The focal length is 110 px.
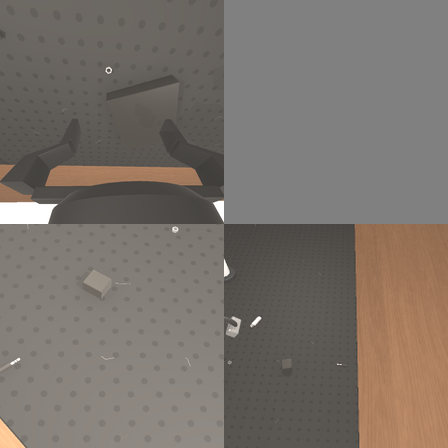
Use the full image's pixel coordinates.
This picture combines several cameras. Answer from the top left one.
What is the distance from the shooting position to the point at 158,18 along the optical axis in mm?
139

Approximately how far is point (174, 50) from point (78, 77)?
156mm

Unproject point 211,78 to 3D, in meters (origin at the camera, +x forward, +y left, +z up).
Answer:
(0.194, -0.178, 0.059)

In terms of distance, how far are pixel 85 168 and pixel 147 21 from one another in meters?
2.086

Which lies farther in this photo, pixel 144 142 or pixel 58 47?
pixel 144 142

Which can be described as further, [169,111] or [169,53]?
[169,111]

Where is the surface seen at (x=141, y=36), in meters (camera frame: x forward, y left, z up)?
(0.152, -0.042, 0.105)

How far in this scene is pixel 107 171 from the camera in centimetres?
193.2

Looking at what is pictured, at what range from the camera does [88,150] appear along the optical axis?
338 mm

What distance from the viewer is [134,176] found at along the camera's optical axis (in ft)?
6.943

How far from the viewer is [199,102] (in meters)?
0.228

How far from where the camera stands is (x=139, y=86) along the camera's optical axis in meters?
0.189

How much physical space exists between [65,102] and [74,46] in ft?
0.353

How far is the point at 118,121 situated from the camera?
8.56 inches

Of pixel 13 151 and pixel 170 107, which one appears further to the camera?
pixel 13 151

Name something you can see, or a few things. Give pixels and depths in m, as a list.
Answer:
- nut [109, 68]: 0.173 m
- box [144, 110]: 0.201 m

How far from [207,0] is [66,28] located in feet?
0.582

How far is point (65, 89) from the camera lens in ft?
0.662
